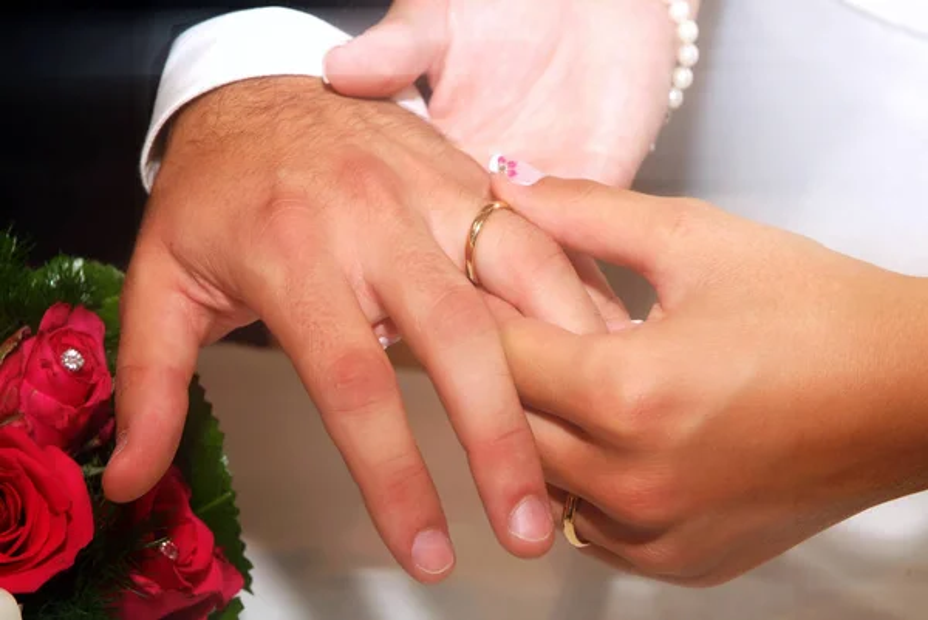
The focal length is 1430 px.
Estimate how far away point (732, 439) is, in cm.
35.7
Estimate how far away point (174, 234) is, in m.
0.403
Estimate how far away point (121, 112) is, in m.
0.528
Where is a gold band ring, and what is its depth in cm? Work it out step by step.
Pixel: (475, 235)
Edges: (467, 279), (494, 201)
Size in the image = √((494 − 467)² + (279 − 201)²) = 83 px
Real size ≈ 2.3 cm
Depth = focal length × real size / size in the image = 1430 × 2.3 / 83 = 39.6 cm
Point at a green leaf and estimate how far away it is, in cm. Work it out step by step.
Pixel: (211, 480)
Edges: (194, 378), (246, 589)
Size in the image = √((246 − 194)² + (589 − 378)²) = 217 px
Real size ≈ 6.7 cm
Depth = focal length × real size / size in the image = 1430 × 6.7 / 217 = 44.2 cm
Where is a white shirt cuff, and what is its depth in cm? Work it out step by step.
Pixel: (243, 61)
Edges: (160, 91), (345, 33)
Size in the image = √((345 − 160)² + (91 − 33)²) = 194 px
Real size ≈ 6.1 cm
Depth = focal length × real size / size in the image = 1430 × 6.1 / 194 = 45.0 cm
